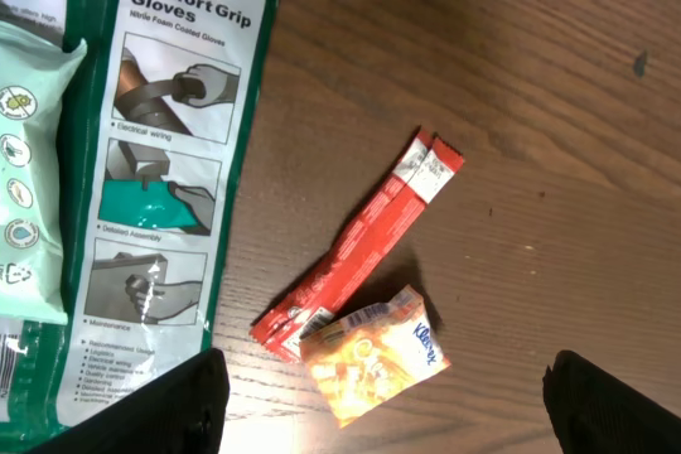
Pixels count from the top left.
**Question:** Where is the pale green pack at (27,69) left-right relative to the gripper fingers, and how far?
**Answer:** 13.7 cm left

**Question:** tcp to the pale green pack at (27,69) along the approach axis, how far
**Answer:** Approximately 9.6 cm

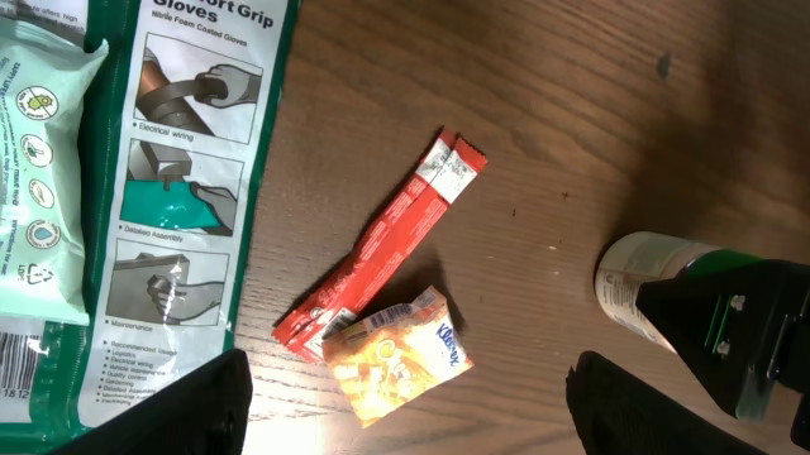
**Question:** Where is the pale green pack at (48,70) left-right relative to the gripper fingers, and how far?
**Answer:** 13.8 cm left

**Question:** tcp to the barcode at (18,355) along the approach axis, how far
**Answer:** Approximately 7.4 cm

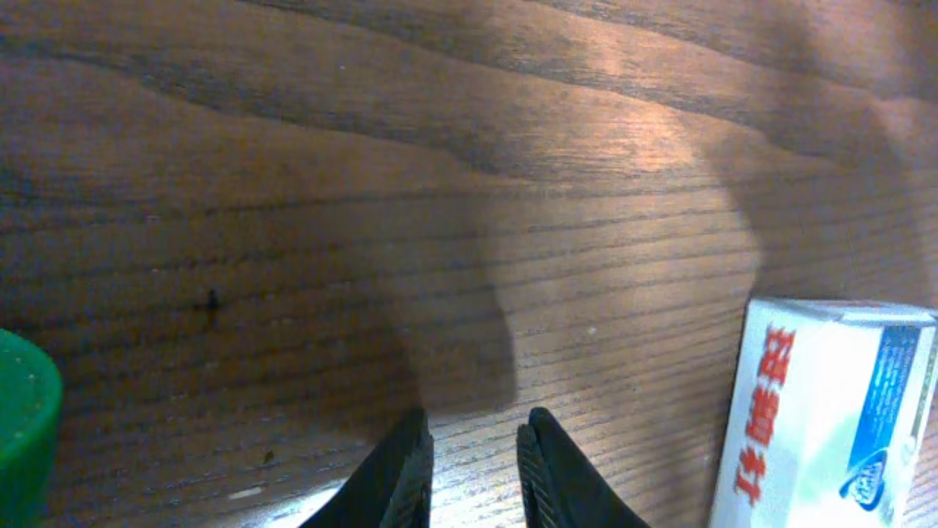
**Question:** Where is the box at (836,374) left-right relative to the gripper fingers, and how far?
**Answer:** 8.6 cm right

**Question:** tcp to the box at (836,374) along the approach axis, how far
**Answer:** Approximately 1.7 cm

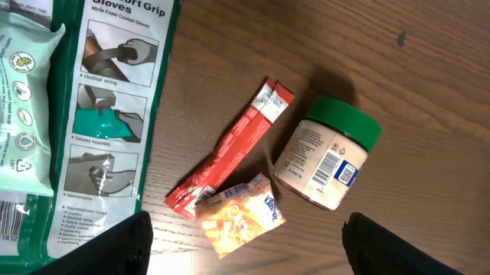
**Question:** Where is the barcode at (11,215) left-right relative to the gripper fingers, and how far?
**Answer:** 18.2 cm left

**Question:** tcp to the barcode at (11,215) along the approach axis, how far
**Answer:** Approximately 7.4 cm

